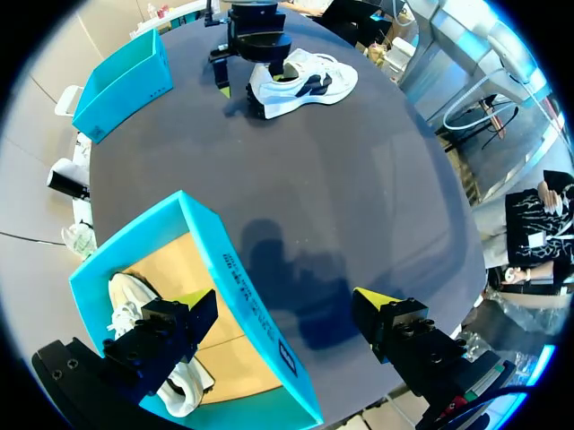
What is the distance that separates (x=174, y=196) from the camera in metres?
0.182

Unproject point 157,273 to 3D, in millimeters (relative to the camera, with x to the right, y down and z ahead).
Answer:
(-244, 104, 291)

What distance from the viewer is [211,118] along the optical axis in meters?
0.356

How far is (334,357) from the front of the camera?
11.58 inches

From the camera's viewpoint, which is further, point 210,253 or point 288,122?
point 288,122

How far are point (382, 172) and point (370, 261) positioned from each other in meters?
0.190

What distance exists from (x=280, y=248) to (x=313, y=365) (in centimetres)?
24.7

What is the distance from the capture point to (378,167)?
0.365m

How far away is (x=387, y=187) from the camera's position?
35.9cm

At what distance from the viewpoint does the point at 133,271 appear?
284mm

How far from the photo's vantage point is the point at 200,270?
0.300m

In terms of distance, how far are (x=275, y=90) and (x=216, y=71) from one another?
117 mm

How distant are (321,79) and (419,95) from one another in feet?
2.102

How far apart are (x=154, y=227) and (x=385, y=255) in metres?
0.398

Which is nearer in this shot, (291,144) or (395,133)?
(291,144)

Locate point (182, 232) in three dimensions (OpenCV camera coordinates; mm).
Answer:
(-177, 23, 293)

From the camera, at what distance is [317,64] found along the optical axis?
11.47 inches

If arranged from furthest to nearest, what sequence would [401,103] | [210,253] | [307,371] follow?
[401,103] > [307,371] > [210,253]

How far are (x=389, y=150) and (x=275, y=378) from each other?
0.551 m

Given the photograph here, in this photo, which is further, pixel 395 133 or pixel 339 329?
pixel 395 133

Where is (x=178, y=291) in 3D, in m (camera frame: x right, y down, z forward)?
(-0.197, 0.133, 0.289)

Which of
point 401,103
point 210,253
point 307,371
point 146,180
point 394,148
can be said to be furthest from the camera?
point 401,103

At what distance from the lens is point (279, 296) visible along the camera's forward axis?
0.309 m
